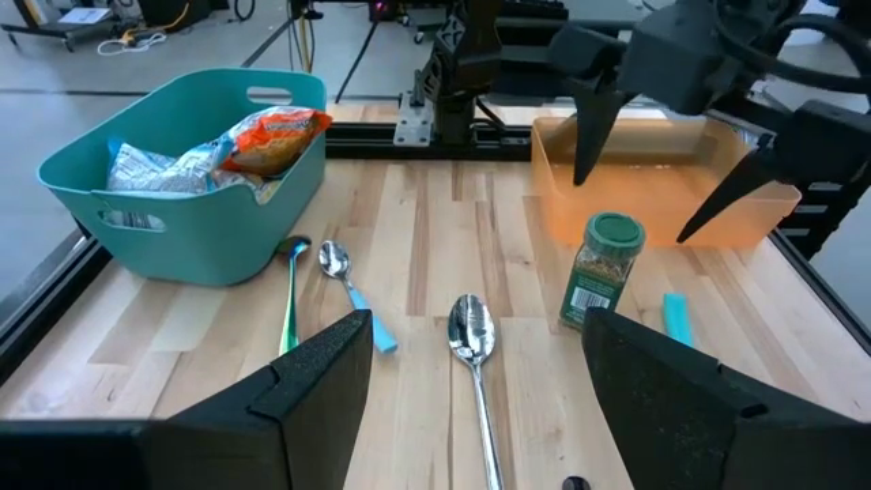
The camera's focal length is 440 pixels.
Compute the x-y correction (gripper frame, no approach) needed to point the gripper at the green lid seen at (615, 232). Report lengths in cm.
12.3 centimetres to the right, then 4.7 centimetres down

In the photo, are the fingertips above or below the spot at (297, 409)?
Above

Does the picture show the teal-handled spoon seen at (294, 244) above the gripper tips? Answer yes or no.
Yes

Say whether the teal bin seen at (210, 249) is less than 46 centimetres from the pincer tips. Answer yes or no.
Yes

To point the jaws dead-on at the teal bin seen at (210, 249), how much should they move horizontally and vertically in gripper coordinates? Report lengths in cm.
21.3 centimetres to the left, then 7.8 centimetres down

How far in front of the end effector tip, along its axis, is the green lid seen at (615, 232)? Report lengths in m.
Approx. 0.222 metres

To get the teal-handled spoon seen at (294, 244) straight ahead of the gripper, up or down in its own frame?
Down

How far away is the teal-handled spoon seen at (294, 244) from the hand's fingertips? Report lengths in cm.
Approx. 38.8 centimetres

